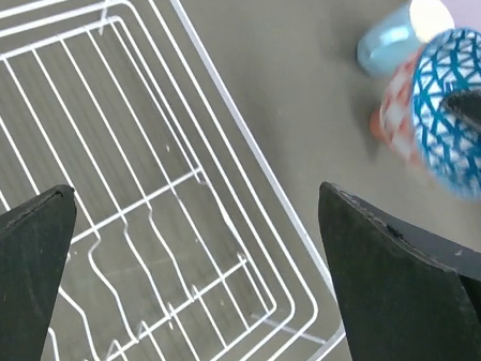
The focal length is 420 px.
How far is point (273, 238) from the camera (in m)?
0.50
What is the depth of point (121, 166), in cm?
44.6
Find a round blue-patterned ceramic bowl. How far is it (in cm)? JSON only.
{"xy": [461, 59], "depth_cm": 31.4}
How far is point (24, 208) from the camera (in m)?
0.12
